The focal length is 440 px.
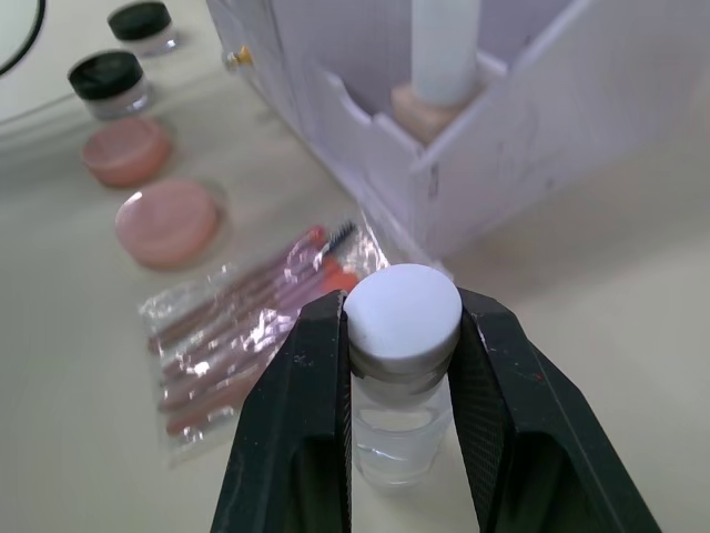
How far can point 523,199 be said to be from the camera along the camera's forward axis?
22.3 cm

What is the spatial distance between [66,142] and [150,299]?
0.595ft

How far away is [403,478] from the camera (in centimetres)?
14.4

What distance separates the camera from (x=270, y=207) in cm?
25.3

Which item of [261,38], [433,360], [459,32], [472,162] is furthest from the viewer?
[261,38]

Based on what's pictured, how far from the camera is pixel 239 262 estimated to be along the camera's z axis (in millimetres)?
229

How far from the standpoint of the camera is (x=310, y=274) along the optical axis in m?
0.215

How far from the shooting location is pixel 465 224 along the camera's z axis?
20.9cm

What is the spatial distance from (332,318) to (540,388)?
0.120 ft

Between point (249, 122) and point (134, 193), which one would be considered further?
point (249, 122)

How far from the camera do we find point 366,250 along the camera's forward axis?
22.3 centimetres

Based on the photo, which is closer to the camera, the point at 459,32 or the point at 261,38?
the point at 459,32

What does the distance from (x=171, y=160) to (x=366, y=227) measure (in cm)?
15.0

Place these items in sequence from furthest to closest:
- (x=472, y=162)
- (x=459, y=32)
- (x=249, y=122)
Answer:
(x=249, y=122) > (x=472, y=162) > (x=459, y=32)

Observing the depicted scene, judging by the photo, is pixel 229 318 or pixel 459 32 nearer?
pixel 459 32

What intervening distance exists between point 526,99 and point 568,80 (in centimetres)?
2.3

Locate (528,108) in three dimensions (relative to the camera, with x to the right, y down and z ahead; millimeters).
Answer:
(69, -61, 173)

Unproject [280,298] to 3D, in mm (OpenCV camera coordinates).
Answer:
(-36, 17, 209)

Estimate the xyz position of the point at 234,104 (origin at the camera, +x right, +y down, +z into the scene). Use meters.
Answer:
(-0.090, -0.116, 0.323)

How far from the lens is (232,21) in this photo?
0.920ft

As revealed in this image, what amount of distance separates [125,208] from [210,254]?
0.061 meters

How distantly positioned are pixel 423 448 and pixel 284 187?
0.182 meters

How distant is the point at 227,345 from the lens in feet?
0.651
